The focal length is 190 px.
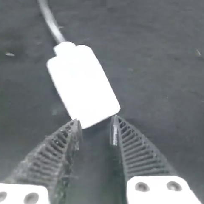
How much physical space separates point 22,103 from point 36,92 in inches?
0.52

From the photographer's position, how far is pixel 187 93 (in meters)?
0.148

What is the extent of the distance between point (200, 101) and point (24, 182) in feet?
0.431

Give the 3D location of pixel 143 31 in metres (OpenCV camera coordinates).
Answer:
(0.030, -0.052, 0.143)

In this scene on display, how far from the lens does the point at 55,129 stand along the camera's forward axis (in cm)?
14.1

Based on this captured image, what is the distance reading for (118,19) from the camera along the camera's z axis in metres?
0.141

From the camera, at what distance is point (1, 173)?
0.454 feet

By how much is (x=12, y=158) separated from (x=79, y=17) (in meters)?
0.113

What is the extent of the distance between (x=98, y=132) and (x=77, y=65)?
5.1 cm

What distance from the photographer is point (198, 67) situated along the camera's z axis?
14.8 centimetres

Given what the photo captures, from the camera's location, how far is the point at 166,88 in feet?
0.479

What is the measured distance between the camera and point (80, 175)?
14.3 cm

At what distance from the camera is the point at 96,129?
5.58 inches

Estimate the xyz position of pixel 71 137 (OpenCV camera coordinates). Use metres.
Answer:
(-0.017, 0.021, 0.111)

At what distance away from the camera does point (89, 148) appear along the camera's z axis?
0.143 meters

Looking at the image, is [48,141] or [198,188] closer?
[48,141]

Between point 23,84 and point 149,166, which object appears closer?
point 149,166

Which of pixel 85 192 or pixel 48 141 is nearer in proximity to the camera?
pixel 48 141

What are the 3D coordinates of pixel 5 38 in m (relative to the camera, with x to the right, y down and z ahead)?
(-0.069, -0.046, 0.136)

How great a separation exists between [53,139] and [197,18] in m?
0.135

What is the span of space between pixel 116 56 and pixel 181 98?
5.8 centimetres
